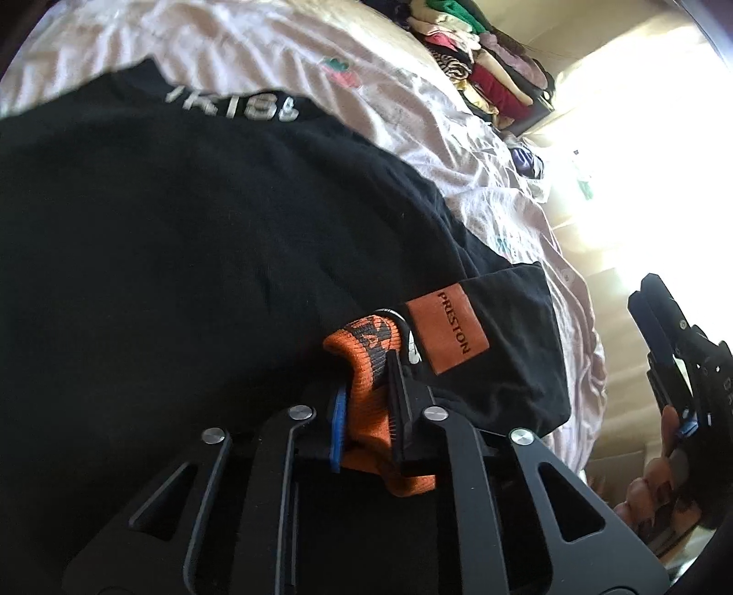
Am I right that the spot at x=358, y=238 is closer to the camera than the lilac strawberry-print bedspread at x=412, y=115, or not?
Yes

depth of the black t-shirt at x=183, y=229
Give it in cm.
9.9 cm

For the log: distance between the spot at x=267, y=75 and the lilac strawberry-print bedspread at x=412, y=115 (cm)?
17.4 cm

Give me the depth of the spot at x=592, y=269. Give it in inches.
45.8 in

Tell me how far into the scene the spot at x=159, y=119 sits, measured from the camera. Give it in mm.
99 mm

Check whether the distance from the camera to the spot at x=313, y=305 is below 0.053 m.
No

